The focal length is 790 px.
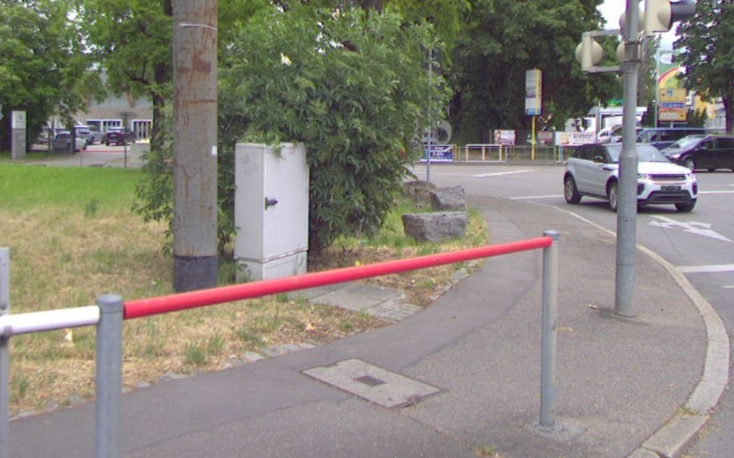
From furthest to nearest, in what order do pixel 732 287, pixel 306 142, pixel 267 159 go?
1. pixel 732 287
2. pixel 306 142
3. pixel 267 159

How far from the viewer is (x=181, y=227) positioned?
6.35 m

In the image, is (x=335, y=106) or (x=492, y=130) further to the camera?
(x=492, y=130)

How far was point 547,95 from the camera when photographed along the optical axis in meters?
49.6

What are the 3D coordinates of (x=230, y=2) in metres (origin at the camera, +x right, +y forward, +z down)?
(-3.73, 20.95, -5.94)

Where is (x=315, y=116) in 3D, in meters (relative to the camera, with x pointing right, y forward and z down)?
(-0.50, 7.51, -1.03)

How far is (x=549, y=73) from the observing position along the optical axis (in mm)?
46524

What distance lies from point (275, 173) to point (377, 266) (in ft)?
5.71

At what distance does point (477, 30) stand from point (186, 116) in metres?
44.5

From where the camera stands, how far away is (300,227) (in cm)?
759

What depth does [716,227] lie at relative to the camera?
50.7 ft

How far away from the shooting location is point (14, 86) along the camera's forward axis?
49179 millimetres

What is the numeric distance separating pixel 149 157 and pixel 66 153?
52582 millimetres

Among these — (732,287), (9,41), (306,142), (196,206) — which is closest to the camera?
(196,206)

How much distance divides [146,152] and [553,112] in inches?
1937

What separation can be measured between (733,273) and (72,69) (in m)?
22.3

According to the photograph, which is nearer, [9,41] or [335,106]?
[335,106]

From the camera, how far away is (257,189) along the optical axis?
7.01m

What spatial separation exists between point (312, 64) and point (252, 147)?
1315 mm

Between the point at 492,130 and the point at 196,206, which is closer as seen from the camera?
the point at 196,206

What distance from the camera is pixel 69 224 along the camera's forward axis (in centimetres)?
1170

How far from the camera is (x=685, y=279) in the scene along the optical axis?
31.4ft

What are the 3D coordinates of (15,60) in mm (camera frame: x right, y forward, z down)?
(-23242, 49603, -10649)
